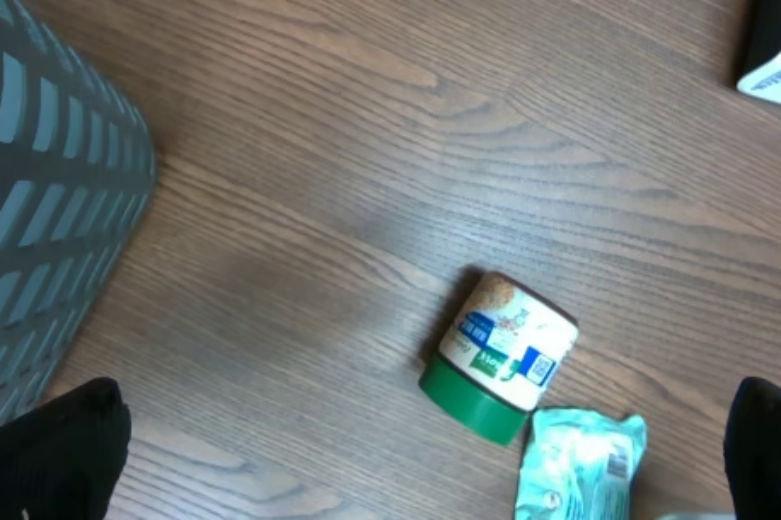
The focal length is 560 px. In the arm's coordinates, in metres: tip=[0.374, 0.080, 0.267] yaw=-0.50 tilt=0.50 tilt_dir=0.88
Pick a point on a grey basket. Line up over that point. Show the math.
Grey basket: at (4, 162)
Spot straight below the gripper: (355, 279)
Error right in the image ~ -0.104 m
Error up in the image ~ 0.050 m
Image right, in the arm's axes = (cos(yaw), sin(yaw)) = (cos(-0.50), sin(-0.50)) = (0.878, -0.479)
Image up, in the arm's axes = (-sin(yaw), cos(yaw)) = (0.479, 0.878)
Move = error right * image right + error up * image up = -0.104 * (0.878, -0.479) + 0.050 * (0.479, 0.878) = (-0.067, 0.094) m
New position = tip + move = (0.374, 0.080) + (-0.067, 0.094) = (0.307, 0.174) m
Distance to move = sqrt((-0.067)**2 + 0.094**2) = 0.115 m
Lined up already (within 0.02 m)? 0.115 >= 0.02, so no
